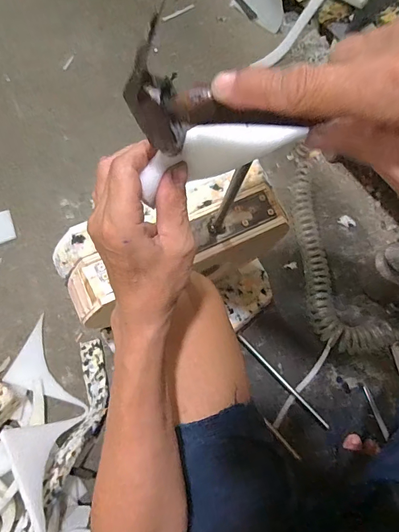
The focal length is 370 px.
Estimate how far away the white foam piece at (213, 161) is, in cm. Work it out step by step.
Opposite edges: (143, 201), (306, 127)
Actual size ≈ 12.0 cm
Size in the image = √((306 - 143)² + (201 - 127)²) = 179 px
Distance = focal length · actual size / size in the image = 370 · 12.0 / 179 = 24.8 cm
